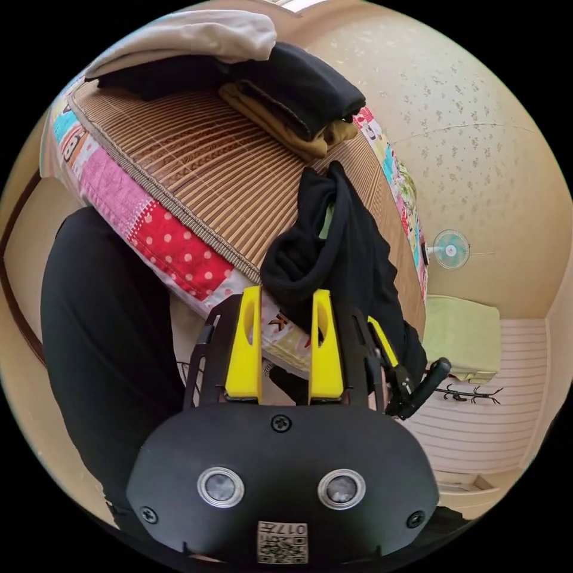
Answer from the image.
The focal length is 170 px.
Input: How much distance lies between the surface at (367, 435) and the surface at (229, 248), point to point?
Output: 17.9 cm
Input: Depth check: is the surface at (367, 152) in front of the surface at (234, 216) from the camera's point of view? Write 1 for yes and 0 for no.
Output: 0
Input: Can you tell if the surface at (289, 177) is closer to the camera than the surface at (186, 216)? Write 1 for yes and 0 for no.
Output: 0
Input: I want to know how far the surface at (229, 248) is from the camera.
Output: 16.5 cm
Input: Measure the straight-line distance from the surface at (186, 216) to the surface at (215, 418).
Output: 16.7 cm
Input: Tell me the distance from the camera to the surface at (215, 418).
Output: 4.5 cm
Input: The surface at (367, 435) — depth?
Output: 4.1 cm
